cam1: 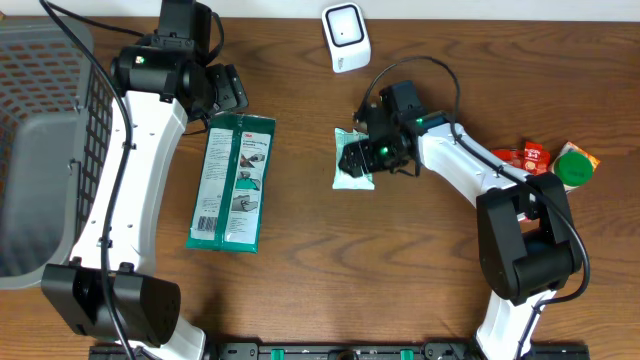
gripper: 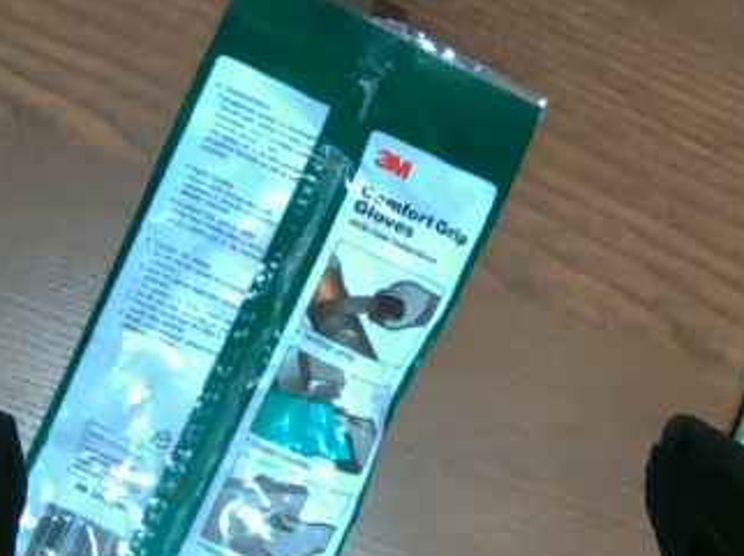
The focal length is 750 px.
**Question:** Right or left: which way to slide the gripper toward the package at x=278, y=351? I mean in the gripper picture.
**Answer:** left

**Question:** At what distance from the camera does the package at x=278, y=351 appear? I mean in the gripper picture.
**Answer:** 0.305 m

